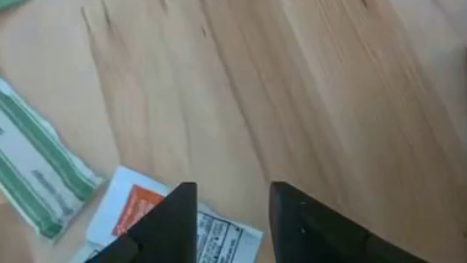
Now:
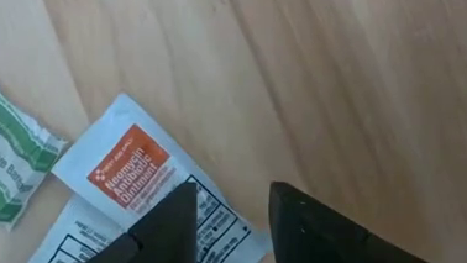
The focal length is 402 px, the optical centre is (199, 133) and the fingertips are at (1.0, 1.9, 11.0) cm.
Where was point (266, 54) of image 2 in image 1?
[256, 126]
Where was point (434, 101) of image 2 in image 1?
[383, 168]
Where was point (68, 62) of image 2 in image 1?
[112, 124]
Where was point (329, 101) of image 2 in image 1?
[303, 164]
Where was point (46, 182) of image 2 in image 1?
[84, 209]
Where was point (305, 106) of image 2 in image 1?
[285, 167]
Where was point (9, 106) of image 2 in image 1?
[64, 151]
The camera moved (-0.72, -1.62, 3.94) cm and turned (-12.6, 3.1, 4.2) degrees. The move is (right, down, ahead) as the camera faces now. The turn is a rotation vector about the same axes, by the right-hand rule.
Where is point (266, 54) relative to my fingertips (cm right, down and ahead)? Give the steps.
Same point in image 1: (256, 126)
Lens distortion: small
Without the rotation = (256, 126) rotated by (12.6, -3.1, -4.2) degrees = (231, 33)
Disparity in x = 231 - 266 = -35 px
Pixels from centre = 231 - 199 = 32 px
Depth = (focal length * move right - pixels from centre * move ahead) / disparity = (402 * (-0.72) - 32 * 3.94) / (-35) = (-289.44 - 126.08) / (-35) = -415.52 / (-35) = 11.9 cm
Right of the camera = (x - centre x) * depth / focal length = (266 - 199) * 11.9 / 402 = 2.0 cm
Down from the camera = (y - centre y) * depth / focal length = (54 - 133) * 11.9 / 402 = -2.3 cm
From the fingertips = (right, down, depth) - fingertips = (2.0, -2.3, 11.9) - (1.0, 1.9, 11.0) = (1.0, -4.2, 0.9) cm
Would closing now pinch that exact spot? no
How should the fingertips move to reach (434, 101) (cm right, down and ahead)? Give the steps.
Same point in image 1: (383, 168)
Lens distortion: small
Without the rotation = (383, 168) rotated by (12.6, -3.1, -4.2) degrees = (358, 67)
Disparity in x = 358 - 434 = -76 px
Pixels from centre = 358 - 199 = 159 px
Depth = (focal length * move right - pixels from centre * move ahead) / disparity = (402 * (-0.72) - 159 * 3.94) / (-76) = (-289.44 - 626.46) / (-76) = -915.9 / (-76) = 12.1 cm
Right of the camera = (x - centre x) * depth / focal length = (434 - 199) * 12.1 / 402 = 7.1 cm
Down from the camera = (y - centre y) * depth / focal length = (101 - 133) * 12.1 / 402 = -1.0 cm
From the fingertips = (right, down, depth) - fingertips = (7.1, -1.0, 12.1) - (1.0, 1.9, 11.0) = (6.1, -2.9, 1.1) cm
Would closing now pinch that exact spot? no
